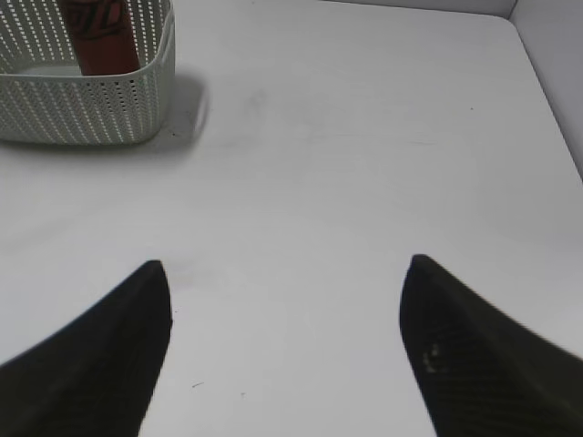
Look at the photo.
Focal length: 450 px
Question: Depth of the point at [373, 143] from the viewer? Give it in inches.
Answer: 17.4 inches

Question: Find a can and give the pixel.
Answer: [103, 37]

Question: Find the depth of the point at [371, 206]. Give it in inches.
Answer: 15.4 inches

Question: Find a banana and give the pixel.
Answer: Not in this picture

